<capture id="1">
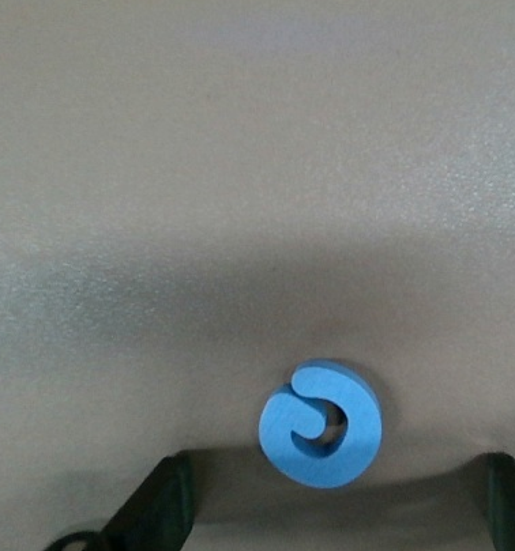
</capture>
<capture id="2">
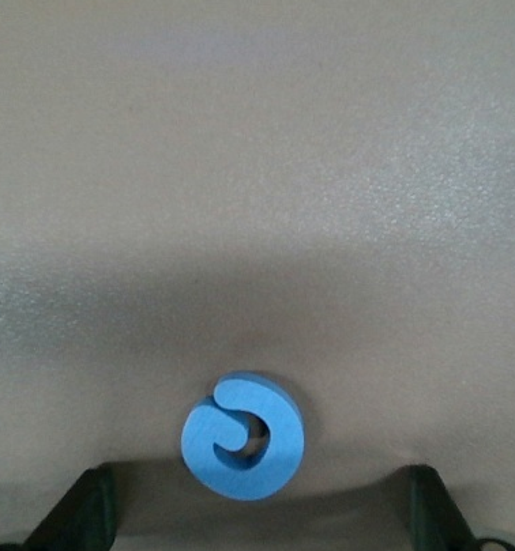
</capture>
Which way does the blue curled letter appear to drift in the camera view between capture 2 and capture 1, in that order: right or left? right
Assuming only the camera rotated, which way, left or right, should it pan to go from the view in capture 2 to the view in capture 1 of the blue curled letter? left
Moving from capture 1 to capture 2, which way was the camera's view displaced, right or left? right
